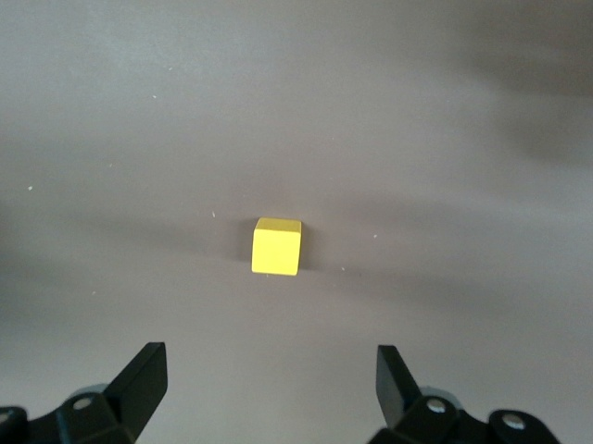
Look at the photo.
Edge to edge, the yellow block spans 1.9 inches.
